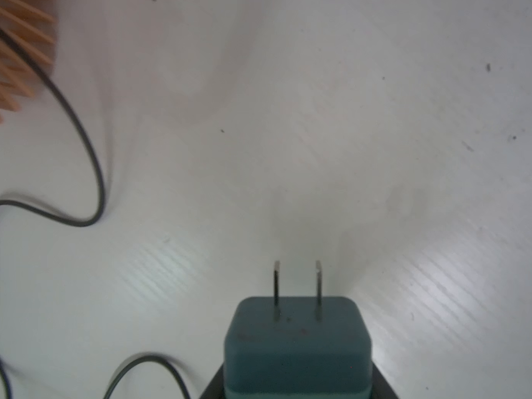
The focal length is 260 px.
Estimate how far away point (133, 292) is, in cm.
15.0
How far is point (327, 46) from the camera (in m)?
0.117
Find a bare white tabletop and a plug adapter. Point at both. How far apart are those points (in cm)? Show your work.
Bare white tabletop: pixel (449, 156), depth: about 11.5 cm
Plug adapter: pixel (297, 355), depth: about 6.6 cm
Gap in the image plane: about 9.1 cm
Depth gap = 11.5 - 6.6 = 4.9 cm
Straight-line distance = sqrt(gap in the image plane^2 + depth gap^2) = sqrt(9.1^2 + 4.9^2) = 10.3 cm
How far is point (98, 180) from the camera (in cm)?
14.2
